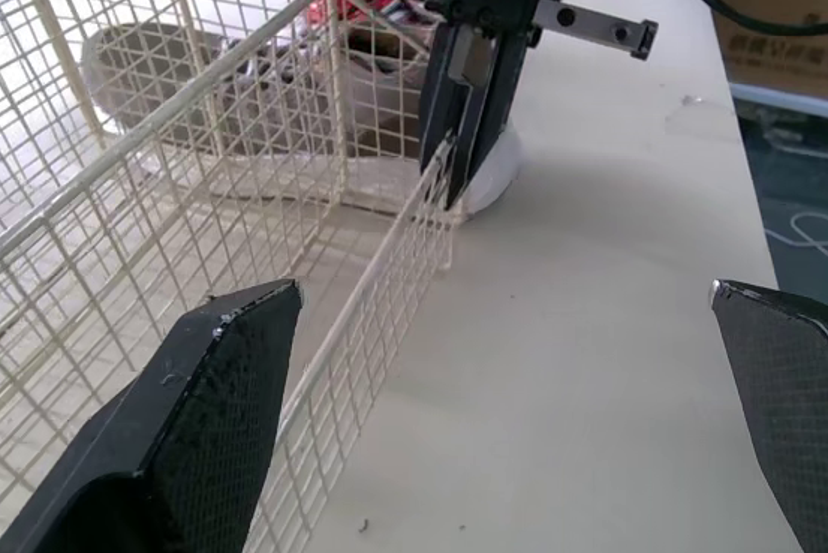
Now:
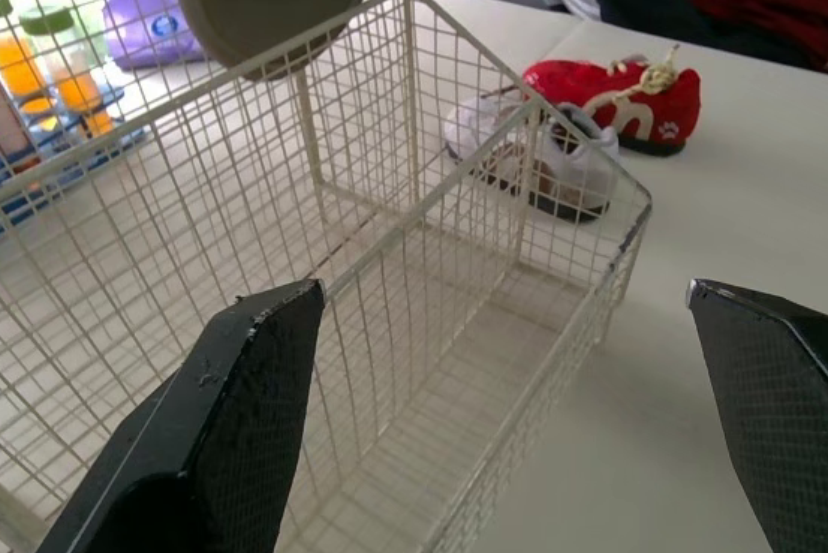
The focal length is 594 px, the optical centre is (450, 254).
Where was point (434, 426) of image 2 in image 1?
hidden
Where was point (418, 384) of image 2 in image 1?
hidden
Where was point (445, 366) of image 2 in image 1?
hidden
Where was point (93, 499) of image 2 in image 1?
on the gripper
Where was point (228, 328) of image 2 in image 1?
on the gripper
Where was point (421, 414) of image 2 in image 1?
hidden
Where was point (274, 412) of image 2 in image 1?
on the gripper
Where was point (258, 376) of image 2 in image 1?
on the gripper
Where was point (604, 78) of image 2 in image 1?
out of view
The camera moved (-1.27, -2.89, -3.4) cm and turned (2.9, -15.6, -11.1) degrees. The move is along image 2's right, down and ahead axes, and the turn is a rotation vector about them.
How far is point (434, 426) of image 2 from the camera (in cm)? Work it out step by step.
In image 1: hidden, so can't triangulate
Depth ≈ 31.3 cm
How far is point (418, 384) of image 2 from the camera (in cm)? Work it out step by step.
In image 1: hidden, so can't triangulate
Depth ≈ 33.2 cm
